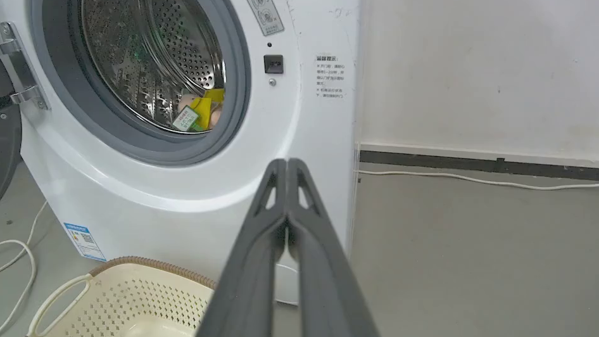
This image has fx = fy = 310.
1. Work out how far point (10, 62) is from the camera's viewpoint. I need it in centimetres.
42.6 centimetres.
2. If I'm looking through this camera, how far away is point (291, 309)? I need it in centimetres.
I'd say 60.7 centimetres.
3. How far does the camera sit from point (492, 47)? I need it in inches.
I'd say 29.4 inches.
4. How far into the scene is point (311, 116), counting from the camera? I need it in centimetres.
36.0 centimetres from the camera.
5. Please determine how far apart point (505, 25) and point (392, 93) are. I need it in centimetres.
About 29.2 centimetres apart.
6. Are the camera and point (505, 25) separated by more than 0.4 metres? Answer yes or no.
Yes
